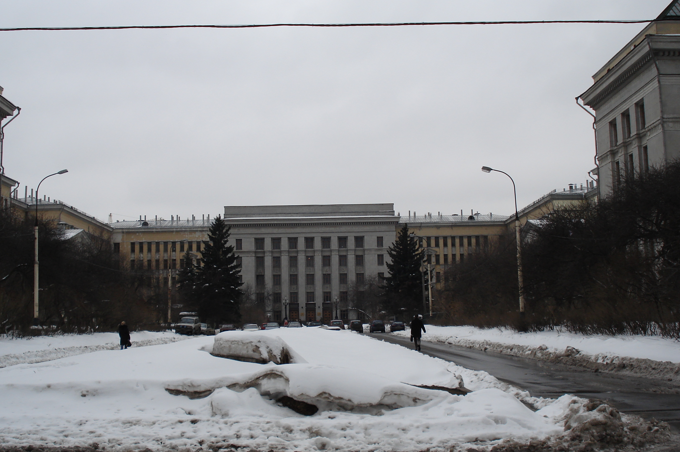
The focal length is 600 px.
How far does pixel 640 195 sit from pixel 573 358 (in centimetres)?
865

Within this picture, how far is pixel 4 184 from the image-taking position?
74.0 m

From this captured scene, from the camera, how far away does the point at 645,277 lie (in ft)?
81.2

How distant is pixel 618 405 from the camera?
34.9 ft

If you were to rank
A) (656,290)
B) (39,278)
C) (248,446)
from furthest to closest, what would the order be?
1. (39,278)
2. (656,290)
3. (248,446)

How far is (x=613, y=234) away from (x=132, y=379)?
23381 mm

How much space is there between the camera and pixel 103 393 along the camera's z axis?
9344 millimetres

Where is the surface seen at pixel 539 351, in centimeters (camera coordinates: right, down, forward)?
(789, 495, 2396)

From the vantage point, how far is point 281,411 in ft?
29.0

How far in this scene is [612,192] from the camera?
107 feet

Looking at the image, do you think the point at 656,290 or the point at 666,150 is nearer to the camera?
the point at 656,290

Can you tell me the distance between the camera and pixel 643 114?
160ft

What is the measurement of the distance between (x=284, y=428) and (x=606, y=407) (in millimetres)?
4447

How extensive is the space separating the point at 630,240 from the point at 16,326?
98.8 ft

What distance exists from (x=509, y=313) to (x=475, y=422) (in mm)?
31410

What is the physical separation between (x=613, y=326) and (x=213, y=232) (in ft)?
196

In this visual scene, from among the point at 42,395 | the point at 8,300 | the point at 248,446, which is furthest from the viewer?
the point at 8,300

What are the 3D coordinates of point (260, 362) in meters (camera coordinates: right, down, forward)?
(-1.56, 2.67, 11.71)

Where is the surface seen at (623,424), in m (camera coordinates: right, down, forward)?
(3.86, 2.70, 8.25)

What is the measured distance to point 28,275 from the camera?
35.9m

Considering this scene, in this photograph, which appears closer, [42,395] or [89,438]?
[89,438]

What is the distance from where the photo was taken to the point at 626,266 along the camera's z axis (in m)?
25.8
